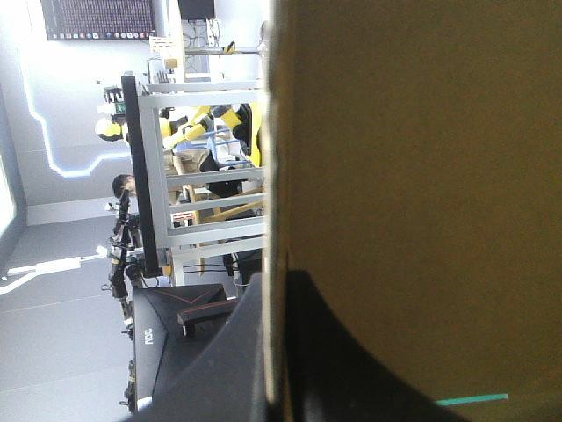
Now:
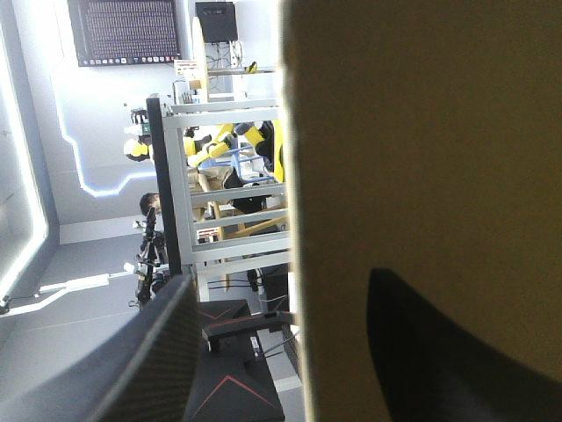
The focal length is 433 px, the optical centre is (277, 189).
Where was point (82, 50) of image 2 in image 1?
[51, 23]
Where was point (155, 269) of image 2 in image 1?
[129, 253]
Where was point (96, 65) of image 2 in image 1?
[66, 39]
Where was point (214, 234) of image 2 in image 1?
[189, 218]
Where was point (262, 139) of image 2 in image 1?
[239, 122]
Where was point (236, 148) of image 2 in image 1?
[213, 130]
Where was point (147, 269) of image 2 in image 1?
[120, 252]
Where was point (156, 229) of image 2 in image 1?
[130, 211]
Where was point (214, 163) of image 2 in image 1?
[190, 146]
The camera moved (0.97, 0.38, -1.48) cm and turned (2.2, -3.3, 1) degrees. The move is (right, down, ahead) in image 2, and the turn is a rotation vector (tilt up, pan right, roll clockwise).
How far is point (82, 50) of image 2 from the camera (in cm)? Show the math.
Same point in image 1: (51, 23)
Lens distortion: small
Corrected for the turn = (51, 23) rotated by (-2.2, 3.3, -1) degrees = (82, 50)
Parallax in x = 82 − 82 = 0 px, too small to triangulate
Estimated depth ≈ 451.0 cm
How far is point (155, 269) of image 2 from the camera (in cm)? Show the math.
Same point in image 1: (129, 253)
Lens distortion: small
Corrected for the turn = (129, 253) rotated by (-2.2, 3.3, -1) degrees = (157, 271)
Parallax in x = 157 − 155 = 2 px, too small to triangulate
Estimated depth ≈ 182.9 cm
